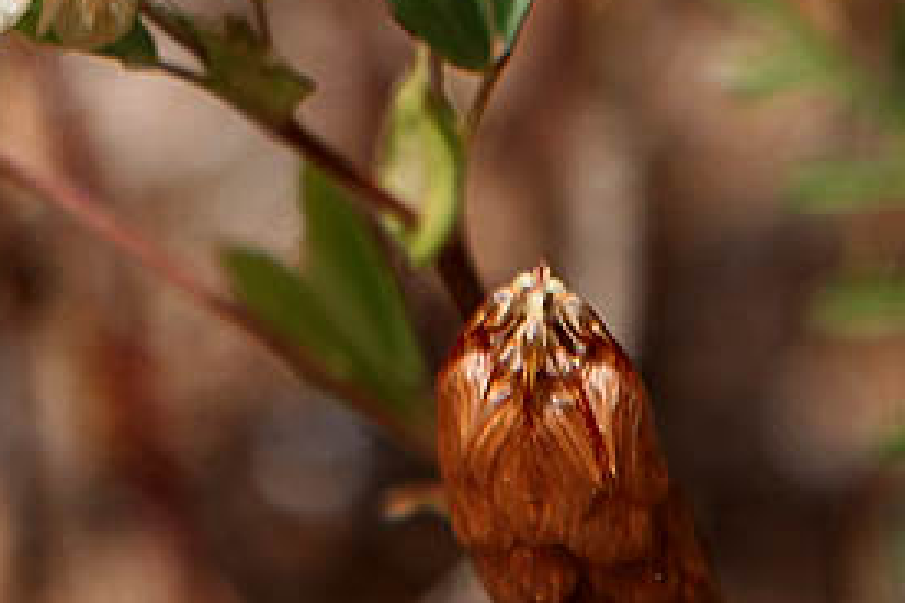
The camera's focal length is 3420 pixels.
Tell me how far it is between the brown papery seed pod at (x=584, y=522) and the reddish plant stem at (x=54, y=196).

Roughly 2.8 cm

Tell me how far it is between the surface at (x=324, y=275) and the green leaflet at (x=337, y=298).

Roughly 0.1 cm

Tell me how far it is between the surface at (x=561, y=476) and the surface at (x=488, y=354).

Roughly 0.4 cm

